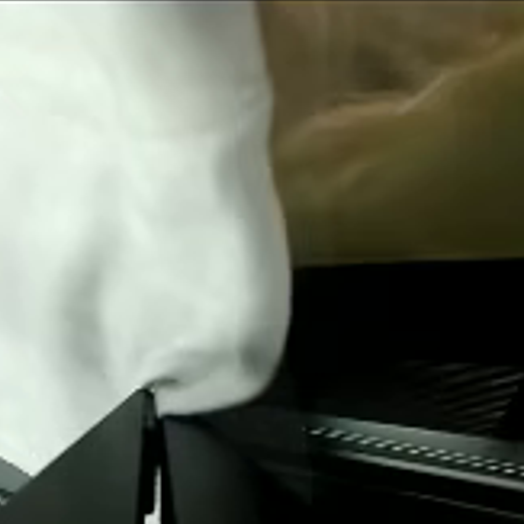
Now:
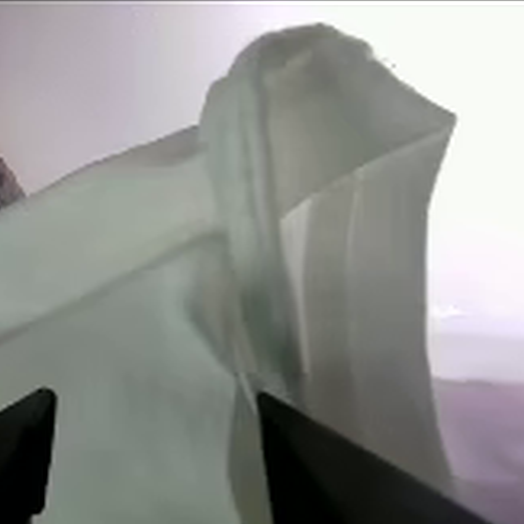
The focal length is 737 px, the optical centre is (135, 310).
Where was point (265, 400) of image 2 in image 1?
on the gripper
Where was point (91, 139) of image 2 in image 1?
out of view
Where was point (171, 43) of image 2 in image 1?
out of view
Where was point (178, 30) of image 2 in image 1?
out of view
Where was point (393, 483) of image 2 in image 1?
on the gripper
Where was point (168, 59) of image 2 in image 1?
out of view
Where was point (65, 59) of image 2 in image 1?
out of view
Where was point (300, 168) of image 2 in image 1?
out of view
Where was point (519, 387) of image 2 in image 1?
out of view
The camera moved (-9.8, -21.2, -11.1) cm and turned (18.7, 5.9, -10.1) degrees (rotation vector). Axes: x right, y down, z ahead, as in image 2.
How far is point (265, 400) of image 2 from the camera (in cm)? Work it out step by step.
Same point in image 1: it moves with the camera, so can't triangulate
Depth ≈ 16.1 cm
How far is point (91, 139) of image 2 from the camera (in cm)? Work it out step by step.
Same point in image 1: out of view, so can't triangulate
Depth ≈ 25.0 cm
